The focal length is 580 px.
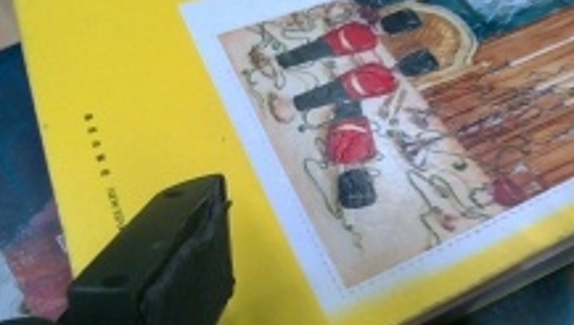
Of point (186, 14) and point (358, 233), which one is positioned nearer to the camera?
point (358, 233)

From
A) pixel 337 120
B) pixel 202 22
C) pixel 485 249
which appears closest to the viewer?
pixel 485 249

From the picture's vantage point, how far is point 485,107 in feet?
0.424

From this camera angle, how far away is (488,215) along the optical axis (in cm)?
11.1

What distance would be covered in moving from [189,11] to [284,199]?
65 millimetres

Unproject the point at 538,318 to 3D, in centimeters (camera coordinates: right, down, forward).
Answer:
(5.4, 3.4, 11.7)

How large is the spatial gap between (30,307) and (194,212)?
0.217 feet

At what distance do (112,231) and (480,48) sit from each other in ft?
0.319

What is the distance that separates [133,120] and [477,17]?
0.298 feet

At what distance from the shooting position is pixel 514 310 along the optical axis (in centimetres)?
11.9

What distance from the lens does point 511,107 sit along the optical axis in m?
0.128

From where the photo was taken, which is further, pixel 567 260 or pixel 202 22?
pixel 202 22

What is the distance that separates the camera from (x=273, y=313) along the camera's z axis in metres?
0.106

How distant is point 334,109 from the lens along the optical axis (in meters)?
0.134

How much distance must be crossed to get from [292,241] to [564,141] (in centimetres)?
6.3

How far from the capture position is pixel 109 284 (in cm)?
6.6

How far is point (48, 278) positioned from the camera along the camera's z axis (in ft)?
0.436

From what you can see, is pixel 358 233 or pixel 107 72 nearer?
pixel 358 233

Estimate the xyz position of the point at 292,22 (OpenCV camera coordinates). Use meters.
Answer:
(0.002, -0.037, 0.152)

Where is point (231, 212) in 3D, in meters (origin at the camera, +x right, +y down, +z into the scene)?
(-0.011, 0.010, 0.120)

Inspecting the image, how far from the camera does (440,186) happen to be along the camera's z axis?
0.117m

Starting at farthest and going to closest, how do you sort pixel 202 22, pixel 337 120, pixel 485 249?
1. pixel 202 22
2. pixel 337 120
3. pixel 485 249

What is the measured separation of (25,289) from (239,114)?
5.9 centimetres
